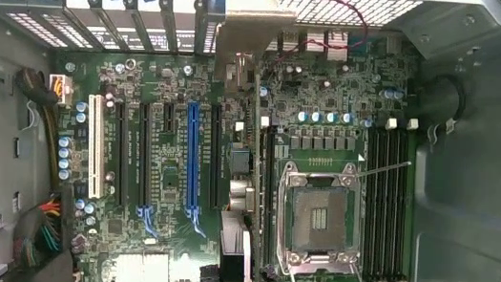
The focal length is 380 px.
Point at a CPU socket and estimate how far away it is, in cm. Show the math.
Position in the image: (318, 204)
Endpoints: (316, 270), (319, 173)
Span in pixels = √((319 − 316)² + (270 − 173)²) = 97 px
Real span ≈ 8.7 cm
Distance = focal length × real span / span in pixels = 380 × 8.7 / 97 = 34.1 cm
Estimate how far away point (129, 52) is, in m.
0.32
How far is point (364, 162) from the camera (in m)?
0.34
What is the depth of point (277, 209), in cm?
33.9
